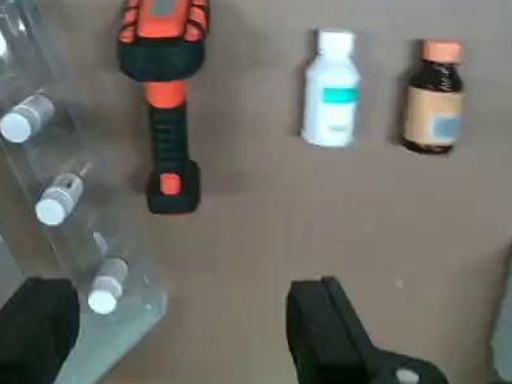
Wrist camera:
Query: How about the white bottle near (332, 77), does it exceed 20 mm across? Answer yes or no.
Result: yes
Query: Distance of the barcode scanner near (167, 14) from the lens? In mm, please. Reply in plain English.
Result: It's 389 mm away.
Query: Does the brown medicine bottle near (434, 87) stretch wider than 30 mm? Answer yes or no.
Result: yes
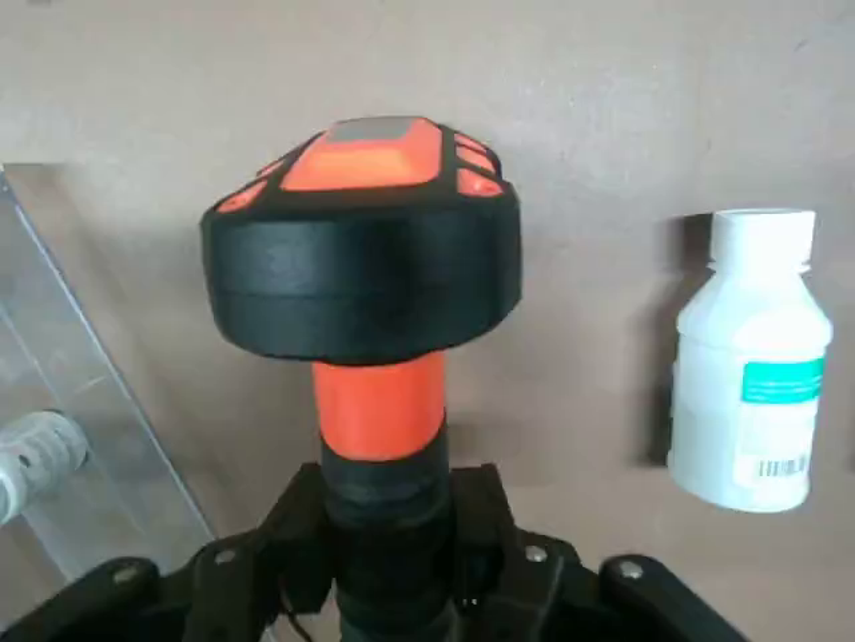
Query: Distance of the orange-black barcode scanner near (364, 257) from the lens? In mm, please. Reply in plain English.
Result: It's 75 mm away.
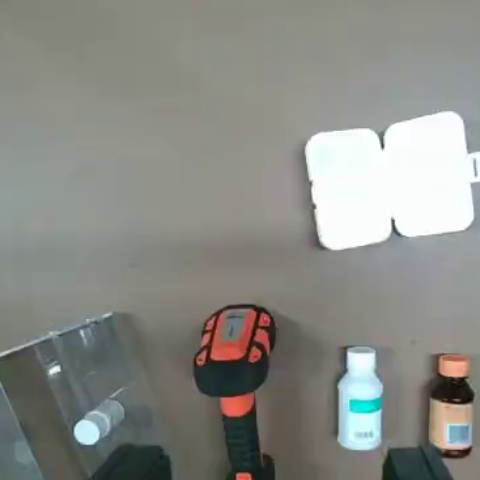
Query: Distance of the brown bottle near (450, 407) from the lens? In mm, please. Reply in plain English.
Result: It's 498 mm away.
